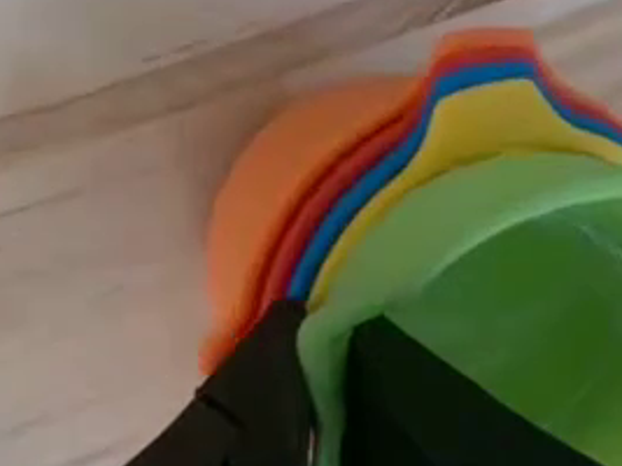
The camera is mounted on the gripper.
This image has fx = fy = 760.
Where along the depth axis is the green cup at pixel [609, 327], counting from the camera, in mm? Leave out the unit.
138
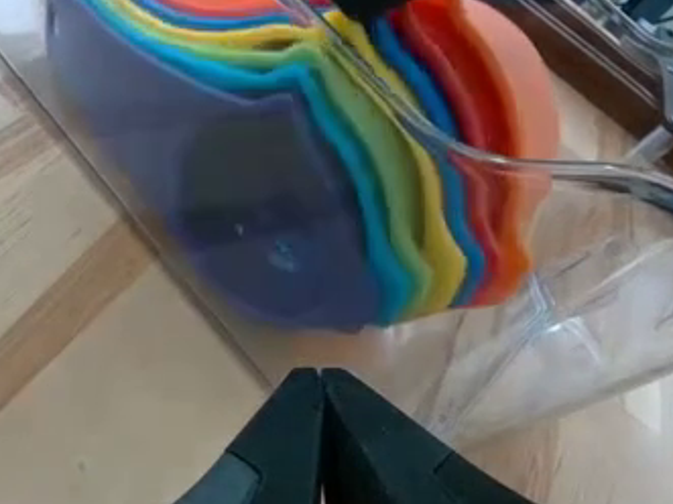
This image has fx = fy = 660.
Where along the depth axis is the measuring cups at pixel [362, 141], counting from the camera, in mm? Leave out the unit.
137
